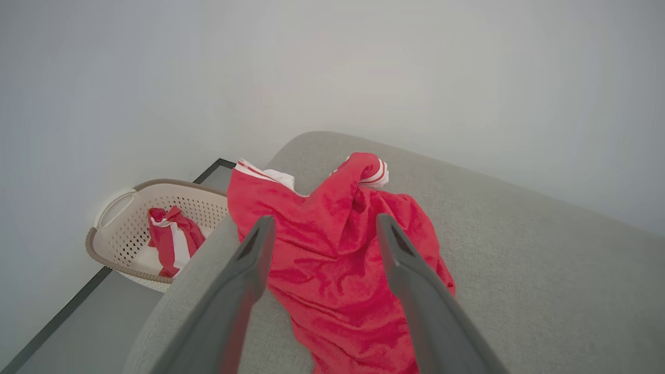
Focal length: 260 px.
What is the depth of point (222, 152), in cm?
92.4
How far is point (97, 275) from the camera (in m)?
0.558
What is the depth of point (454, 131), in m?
0.578
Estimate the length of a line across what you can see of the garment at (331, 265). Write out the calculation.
True span ≈ 19.3 cm
Endpoints: (275, 296), (425, 214)
Span in the image = √((425 − 275)² + (296 − 214)²) = 171 px
